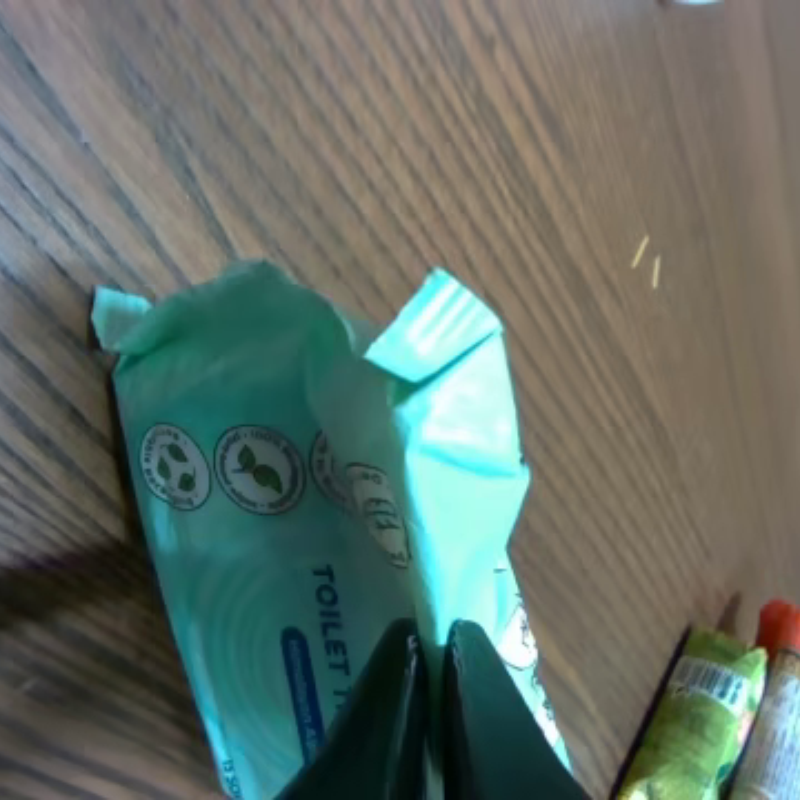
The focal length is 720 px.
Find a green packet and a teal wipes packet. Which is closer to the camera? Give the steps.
Green packet: pixel (690, 752), depth ≈ 31.7 cm
Teal wipes packet: pixel (330, 470), depth ≈ 9.7 cm
Comparison: 9.7 < 31.7
Closer to the camera: teal wipes packet
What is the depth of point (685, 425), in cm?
34.8
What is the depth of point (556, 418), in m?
0.243
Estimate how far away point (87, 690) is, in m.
0.120
